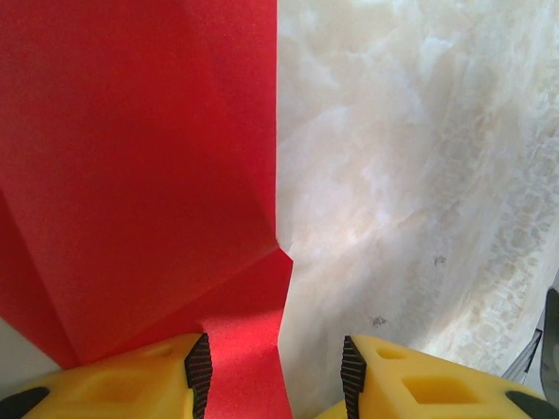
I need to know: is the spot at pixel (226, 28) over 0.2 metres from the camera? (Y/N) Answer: N
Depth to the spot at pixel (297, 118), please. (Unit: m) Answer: 0.094 metres
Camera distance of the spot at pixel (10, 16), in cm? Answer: 5.1 centimetres
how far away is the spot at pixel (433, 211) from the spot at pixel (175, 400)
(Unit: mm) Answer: 138 millimetres
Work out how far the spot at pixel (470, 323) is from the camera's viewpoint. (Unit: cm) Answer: 27.2 centimetres
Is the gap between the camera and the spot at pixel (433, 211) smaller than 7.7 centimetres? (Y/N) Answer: N
